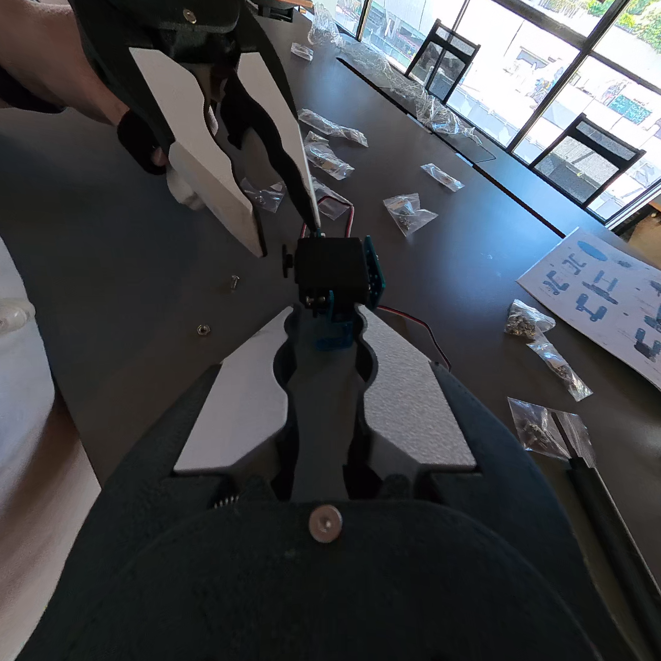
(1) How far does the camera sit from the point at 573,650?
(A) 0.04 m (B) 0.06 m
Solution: A
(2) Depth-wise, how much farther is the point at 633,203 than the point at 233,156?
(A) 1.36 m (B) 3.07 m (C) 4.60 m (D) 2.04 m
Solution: D
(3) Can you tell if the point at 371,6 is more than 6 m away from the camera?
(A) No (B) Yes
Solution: A
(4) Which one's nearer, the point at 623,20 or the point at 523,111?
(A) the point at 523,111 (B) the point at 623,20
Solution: B
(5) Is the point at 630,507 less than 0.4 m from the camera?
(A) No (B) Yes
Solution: B
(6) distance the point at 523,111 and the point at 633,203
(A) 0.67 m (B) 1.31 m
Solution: B
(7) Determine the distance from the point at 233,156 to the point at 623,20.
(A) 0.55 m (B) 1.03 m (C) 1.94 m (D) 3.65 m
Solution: D
